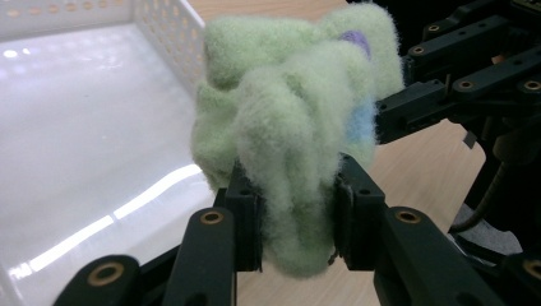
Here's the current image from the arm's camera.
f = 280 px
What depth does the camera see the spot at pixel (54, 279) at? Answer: around 0.187 m
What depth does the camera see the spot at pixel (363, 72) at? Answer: around 0.086 m
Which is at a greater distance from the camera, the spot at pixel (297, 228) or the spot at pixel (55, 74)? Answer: the spot at pixel (55, 74)
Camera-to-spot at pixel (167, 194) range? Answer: around 0.245 m
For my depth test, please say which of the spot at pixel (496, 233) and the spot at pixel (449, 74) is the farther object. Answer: the spot at pixel (496, 233)
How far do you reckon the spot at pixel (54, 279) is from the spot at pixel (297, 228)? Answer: around 0.199 m
